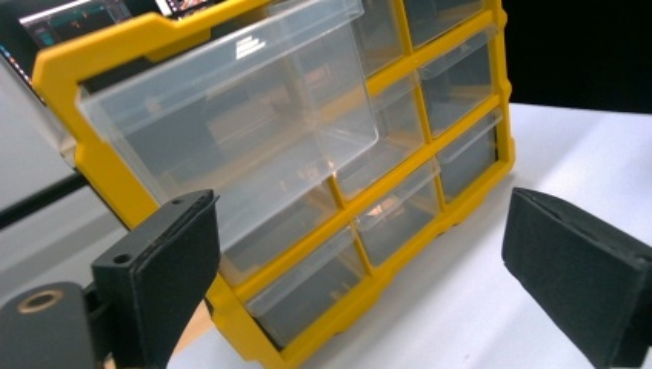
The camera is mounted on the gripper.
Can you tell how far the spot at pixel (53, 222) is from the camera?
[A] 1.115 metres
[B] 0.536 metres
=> A
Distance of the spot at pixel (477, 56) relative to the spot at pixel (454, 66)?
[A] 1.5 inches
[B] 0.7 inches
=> A
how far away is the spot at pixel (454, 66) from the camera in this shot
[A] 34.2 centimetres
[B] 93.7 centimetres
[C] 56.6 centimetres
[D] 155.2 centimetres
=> A
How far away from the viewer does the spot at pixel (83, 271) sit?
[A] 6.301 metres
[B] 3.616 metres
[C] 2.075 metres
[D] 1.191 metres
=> D
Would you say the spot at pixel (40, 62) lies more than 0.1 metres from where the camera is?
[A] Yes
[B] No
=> A
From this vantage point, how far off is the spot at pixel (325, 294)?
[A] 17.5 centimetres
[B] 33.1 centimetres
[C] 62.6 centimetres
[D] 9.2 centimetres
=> B
